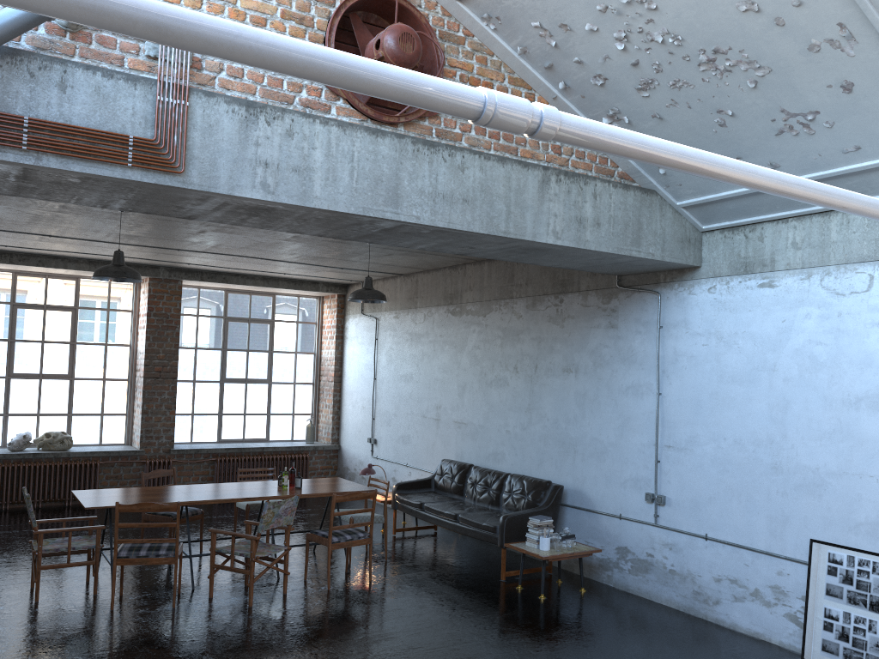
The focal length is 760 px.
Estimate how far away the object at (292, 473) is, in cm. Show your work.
Endpoints: (293, 459), (292, 489)
Real size ≈ 34.9 cm
Size in the image = √((293 − 292)² + (489 − 459)²) = 30 px
Depth = focal length × real size ÷ size in the image = 760 × 34.9 ÷ 30 = 884.1 cm
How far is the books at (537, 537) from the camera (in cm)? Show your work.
Endpoints: (525, 535), (552, 537)
Real size ≈ 28.7 cm
Size in the image = √((552 − 525)² + (537 − 535)²) = 27 px
Depth = focal length × real size ÷ size in the image = 760 × 28.7 ÷ 27 = 807.9 cm
